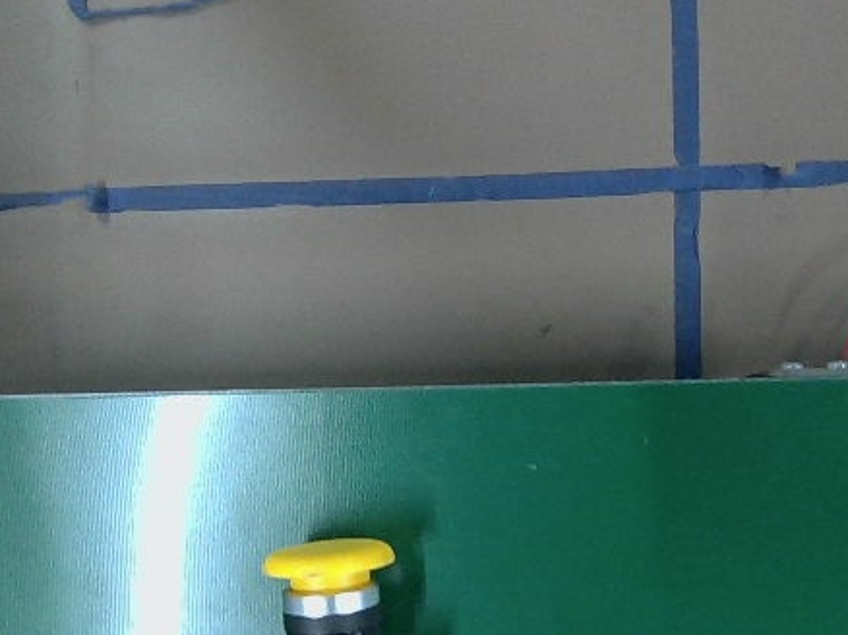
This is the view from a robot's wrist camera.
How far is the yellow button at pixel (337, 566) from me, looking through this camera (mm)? 265 millimeters
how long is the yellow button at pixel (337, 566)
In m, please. 0.037 meters
